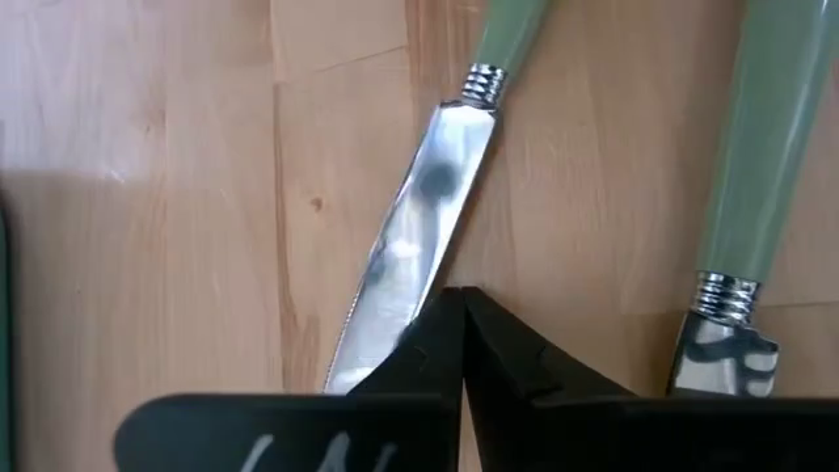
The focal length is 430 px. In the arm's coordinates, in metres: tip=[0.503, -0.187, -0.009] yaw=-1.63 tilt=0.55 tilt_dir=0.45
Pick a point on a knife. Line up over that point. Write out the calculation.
Knife: pixel (426, 207)
Where the gripper would land: (461, 314)
Offset right in the image ≈ -0.008 m
Offset up in the image ≈ 0.028 m
Image right, in the arm's axes = (cos(yaw), sin(yaw)) = (cos(-1.63), sin(-1.63)) = (-0.059, -0.998)
Image up, in the arm's axes = (-sin(yaw), cos(yaw)) = (0.998, -0.059)
Move = offset right * image right + offset up * image up = -0.008 * (-0.059, -0.998) + 0.028 * (0.998, -0.059) = (0.028, 0.006) m
Goal = tip + move = (0.503, -0.187) + (0.028, 0.006) = (0.531, -0.181) m
Length of the move = sqrt(0.028^2 + 0.006^2) = 0.029 m
Lined up before moving (within 0.02 m)? 0.029 >= 0.02, so no
